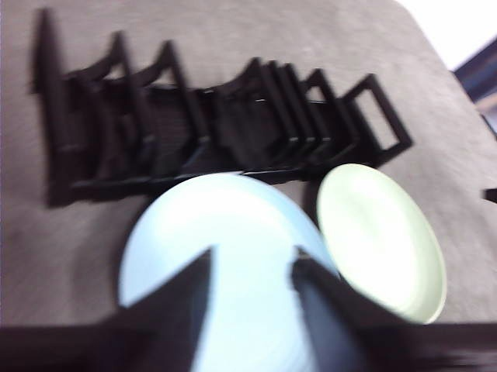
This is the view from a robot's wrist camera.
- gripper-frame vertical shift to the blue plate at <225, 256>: 9.9 cm down.
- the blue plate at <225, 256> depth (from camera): 31.9 cm.
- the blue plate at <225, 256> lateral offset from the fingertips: 2.6 cm to the left.
